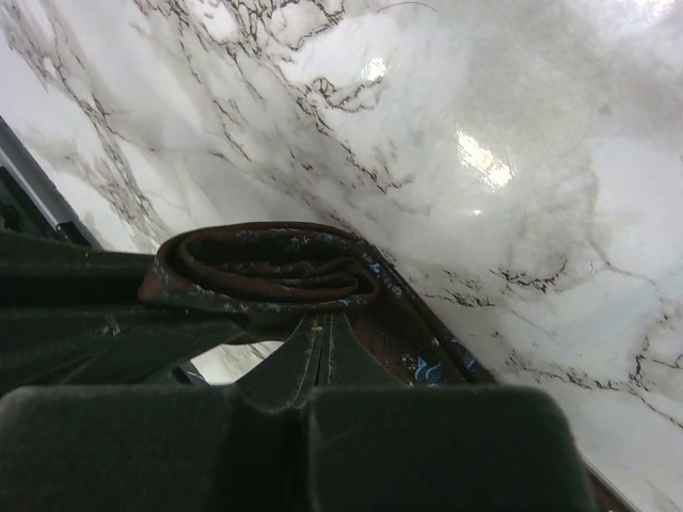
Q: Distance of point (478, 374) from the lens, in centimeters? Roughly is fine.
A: Roughly 14 centimetres
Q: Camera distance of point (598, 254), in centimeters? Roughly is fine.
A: Roughly 11 centimetres
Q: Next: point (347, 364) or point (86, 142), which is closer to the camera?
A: Point (347, 364)
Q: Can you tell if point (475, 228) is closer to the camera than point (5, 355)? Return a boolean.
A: False
